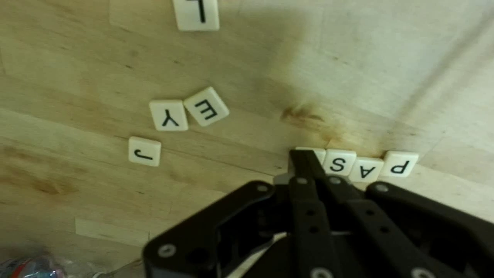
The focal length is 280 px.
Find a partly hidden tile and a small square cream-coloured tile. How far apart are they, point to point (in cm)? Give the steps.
Partly hidden tile: at (340, 158), depth ≈ 17.6 cm
Small square cream-coloured tile: at (144, 148), depth ≈ 17.4 cm
Offset across the image ≈ 12.1 cm
Depth offset = 17.6 - 17.4 = 0.2 cm
Total distance = √(offset across the image² + depth offset²) = √(12.1² + 0.2²) = 12.1 cm
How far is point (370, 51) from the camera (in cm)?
13.8
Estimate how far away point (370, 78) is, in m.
0.146
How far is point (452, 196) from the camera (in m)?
0.198
